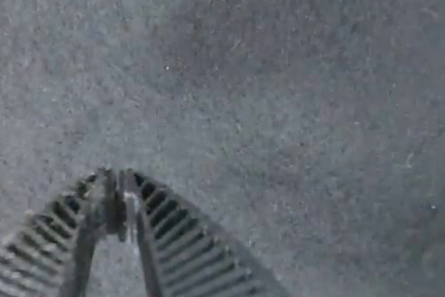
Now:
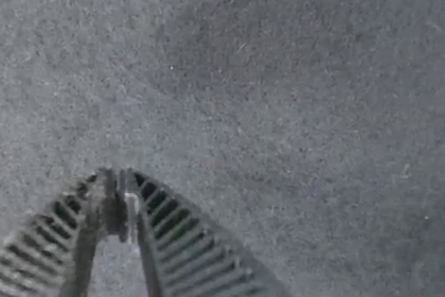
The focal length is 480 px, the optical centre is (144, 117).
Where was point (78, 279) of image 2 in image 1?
on the gripper
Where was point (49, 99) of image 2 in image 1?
[48, 104]
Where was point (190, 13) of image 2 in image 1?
[183, 12]
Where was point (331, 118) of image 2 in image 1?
[330, 110]
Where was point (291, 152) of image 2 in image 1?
[292, 146]
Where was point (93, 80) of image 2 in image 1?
[90, 83]
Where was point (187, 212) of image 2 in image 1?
[185, 212]
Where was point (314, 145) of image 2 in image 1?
[314, 139]
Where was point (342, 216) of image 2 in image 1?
[347, 209]
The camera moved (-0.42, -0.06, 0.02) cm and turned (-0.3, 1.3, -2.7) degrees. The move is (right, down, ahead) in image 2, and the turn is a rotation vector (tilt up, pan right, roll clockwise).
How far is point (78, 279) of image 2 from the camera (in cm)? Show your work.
Same point in image 1: it moves with the camera, so can't triangulate
Depth by eye ≈ 9.9 cm
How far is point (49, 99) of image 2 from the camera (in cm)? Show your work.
Same point in image 1: (48, 104)
Lens distortion: small
With the camera's turn undone = (48, 104) rotated by (0.3, -1.3, 2.7) degrees = (37, 97)
Parallax in x = 37 − 49 = -12 px
Pixels from centre = 37 − 144 = -107 px
Depth = (focal length × move right − pixels from centre × move ahead) / parallax = (480 × (-0.42) − (-107) × 0.02) / (-12) = (-201.6 − (-2.14)) / (-12) = -199.46 / (-12) = 16.6 cm
